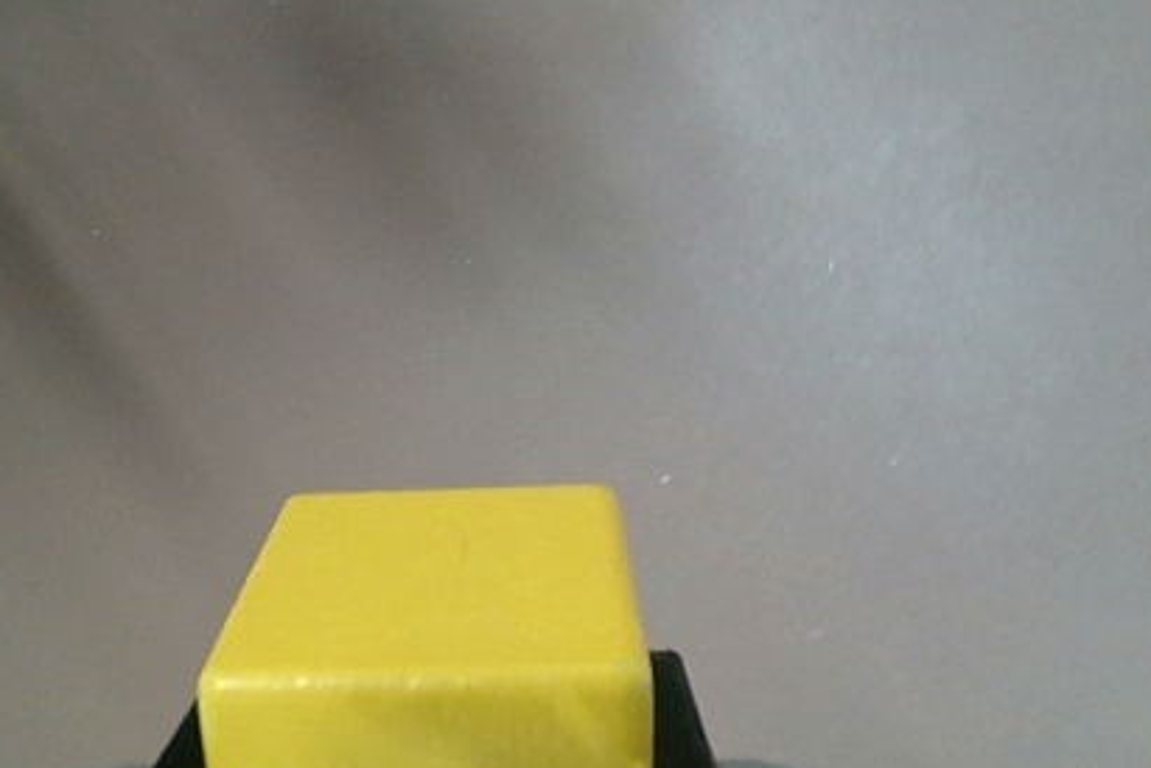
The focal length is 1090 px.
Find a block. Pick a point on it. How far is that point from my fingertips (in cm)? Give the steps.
Where the fingertips would meet: pixel (451, 707), depth ≈ 16.4 cm
Block: pixel (424, 688), depth ≈ 11.9 cm
Ahead = object depth - fingertip depth = 11.9 - 16.4 = -4.5 cm
Right of the fingertips ≈ 0.0 cm
Down from the fingertips ≈ -1.9 cm
Straight-line distance = sqrt(ahead^2 + right^2 + down^2) = sqrt((-4.5)^2 + 0.0^2 + (-1.9)^2) = 4.9 cm
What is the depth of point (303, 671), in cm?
12.1
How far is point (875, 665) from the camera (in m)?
0.439
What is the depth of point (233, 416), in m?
0.453
